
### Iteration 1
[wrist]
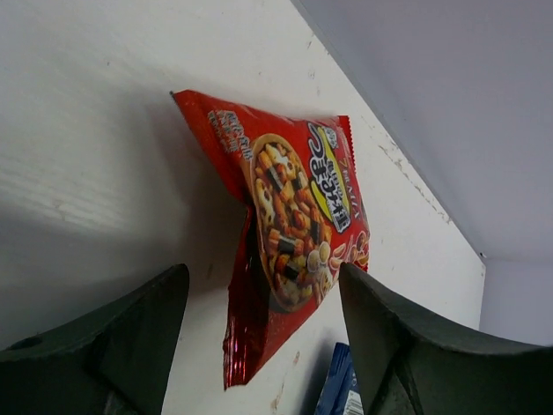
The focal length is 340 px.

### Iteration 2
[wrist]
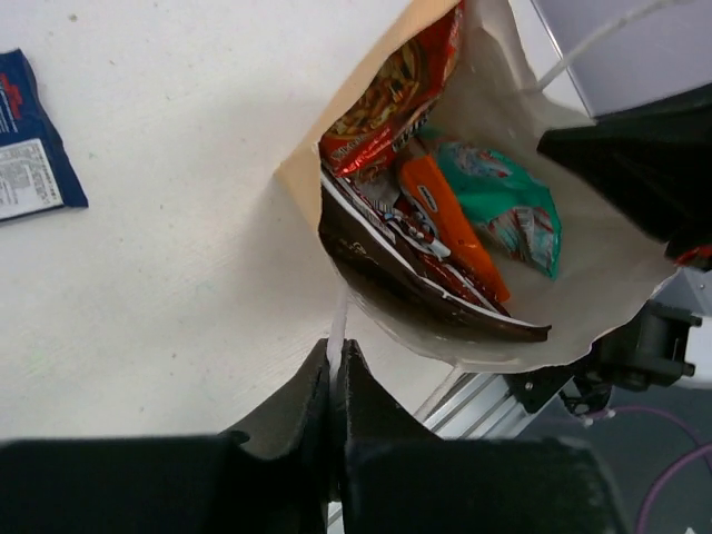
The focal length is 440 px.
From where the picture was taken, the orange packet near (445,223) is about 0.294 m away.
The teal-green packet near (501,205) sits 0.286 m from the camera.
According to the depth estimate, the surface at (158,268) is 0.386 m from the camera.
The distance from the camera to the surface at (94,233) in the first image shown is 0.123 m.
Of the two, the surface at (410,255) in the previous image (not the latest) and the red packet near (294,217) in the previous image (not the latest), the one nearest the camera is the red packet near (294,217) in the previous image (not the latest).
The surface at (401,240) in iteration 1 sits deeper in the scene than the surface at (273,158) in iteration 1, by 0.223 m.
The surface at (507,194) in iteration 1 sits 0.460 m from the camera.
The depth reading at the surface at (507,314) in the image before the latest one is 0.843 m.
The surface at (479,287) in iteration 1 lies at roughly 0.779 m from the camera.
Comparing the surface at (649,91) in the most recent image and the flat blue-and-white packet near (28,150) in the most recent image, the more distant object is the surface at (649,91) in the most recent image.
